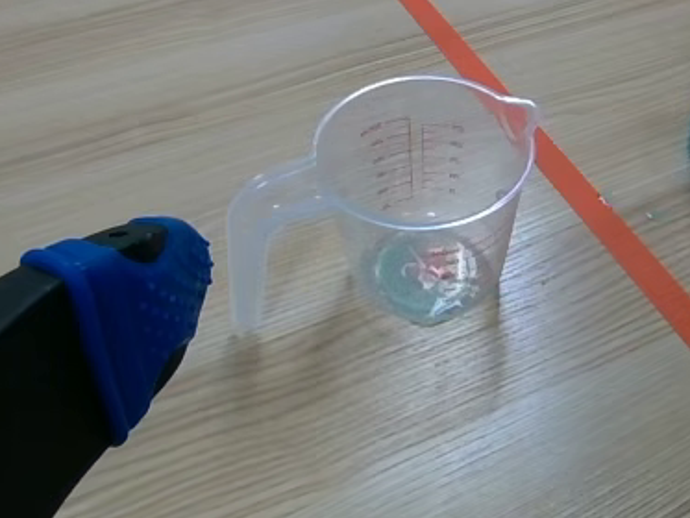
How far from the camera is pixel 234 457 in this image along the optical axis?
0.326 meters

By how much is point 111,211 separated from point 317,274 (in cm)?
12.7

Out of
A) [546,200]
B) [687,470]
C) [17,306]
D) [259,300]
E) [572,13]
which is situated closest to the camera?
[17,306]

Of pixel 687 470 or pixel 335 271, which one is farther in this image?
pixel 335 271

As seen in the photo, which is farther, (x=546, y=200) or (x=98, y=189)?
(x=98, y=189)

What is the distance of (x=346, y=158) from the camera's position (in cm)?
33.7

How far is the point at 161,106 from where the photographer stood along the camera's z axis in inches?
18.77

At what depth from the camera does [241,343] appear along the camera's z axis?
1.186 ft

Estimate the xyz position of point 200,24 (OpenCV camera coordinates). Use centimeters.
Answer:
(-10.3, -16.9, 53.1)

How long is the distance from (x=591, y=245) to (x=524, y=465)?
5.05 inches

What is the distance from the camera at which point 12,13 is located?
55.5 cm

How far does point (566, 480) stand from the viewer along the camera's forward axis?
30.3cm

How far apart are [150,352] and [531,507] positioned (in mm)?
237

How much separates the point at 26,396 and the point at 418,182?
0.299 meters

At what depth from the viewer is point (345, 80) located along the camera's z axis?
481mm

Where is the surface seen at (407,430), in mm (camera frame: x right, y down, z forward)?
(28, 75, 324)

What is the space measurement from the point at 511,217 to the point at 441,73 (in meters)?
0.195

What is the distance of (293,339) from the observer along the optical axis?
360 mm

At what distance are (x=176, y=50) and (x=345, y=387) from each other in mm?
291

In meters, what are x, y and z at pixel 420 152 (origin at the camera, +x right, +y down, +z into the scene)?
(0.038, -0.052, 0.355)

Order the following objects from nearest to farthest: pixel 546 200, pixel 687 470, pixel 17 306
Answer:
pixel 17 306 < pixel 687 470 < pixel 546 200

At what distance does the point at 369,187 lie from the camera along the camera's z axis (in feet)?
1.212

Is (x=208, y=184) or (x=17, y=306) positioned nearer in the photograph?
(x=17, y=306)
